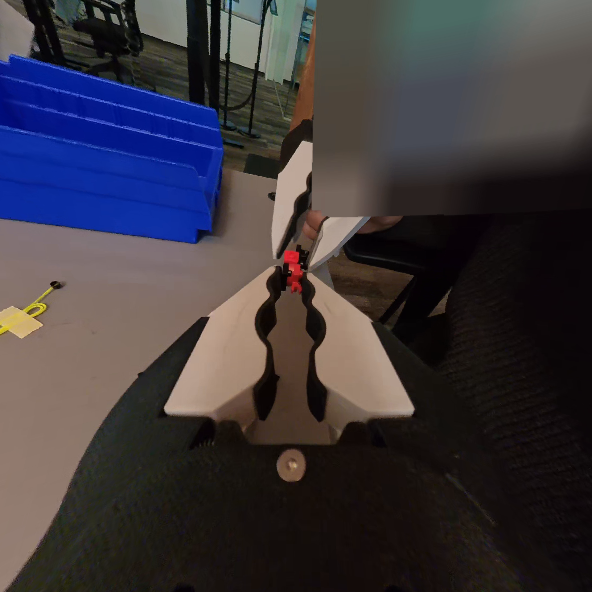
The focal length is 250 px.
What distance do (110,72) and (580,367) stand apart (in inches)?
166.09

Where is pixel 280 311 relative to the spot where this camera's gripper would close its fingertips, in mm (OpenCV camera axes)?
(-18, 32, 126)

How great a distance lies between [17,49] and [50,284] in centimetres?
311.0

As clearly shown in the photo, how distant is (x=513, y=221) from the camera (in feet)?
0.674

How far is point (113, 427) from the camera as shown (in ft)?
0.197

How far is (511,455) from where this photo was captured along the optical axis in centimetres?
15.6

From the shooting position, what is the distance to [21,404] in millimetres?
167

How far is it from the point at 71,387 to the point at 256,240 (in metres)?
0.250

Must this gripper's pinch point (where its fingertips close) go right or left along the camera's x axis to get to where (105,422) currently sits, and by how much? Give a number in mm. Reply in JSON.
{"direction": "left", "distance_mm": 51}

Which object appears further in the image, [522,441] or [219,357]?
[522,441]

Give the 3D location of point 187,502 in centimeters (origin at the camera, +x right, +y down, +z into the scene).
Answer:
(-2.0, 3.7, 4.5)

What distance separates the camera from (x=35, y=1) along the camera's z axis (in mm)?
2431

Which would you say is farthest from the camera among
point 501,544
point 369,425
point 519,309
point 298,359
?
point 298,359

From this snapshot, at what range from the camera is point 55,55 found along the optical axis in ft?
8.742

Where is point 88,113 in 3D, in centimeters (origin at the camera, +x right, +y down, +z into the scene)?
(-29.6, -26.0, 35.4)

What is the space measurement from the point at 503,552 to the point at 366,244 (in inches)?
12.12

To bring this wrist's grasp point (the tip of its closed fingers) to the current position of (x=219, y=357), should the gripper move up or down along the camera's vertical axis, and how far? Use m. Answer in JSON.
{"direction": "down", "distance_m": 0.034}

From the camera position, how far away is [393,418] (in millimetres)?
63

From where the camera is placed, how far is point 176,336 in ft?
0.746

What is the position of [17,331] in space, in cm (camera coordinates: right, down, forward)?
(-21.9, 2.8, 19.5)

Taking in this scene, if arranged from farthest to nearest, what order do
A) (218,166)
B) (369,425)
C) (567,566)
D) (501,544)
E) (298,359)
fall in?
(218,166) → (298,359) → (567,566) → (369,425) → (501,544)

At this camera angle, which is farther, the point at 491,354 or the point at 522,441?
the point at 491,354

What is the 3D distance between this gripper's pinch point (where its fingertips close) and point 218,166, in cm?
30.2

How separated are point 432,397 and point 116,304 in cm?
26.5

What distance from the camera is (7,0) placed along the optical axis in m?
3.624

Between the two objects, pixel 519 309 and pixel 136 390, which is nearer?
pixel 136 390

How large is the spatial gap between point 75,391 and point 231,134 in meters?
3.049
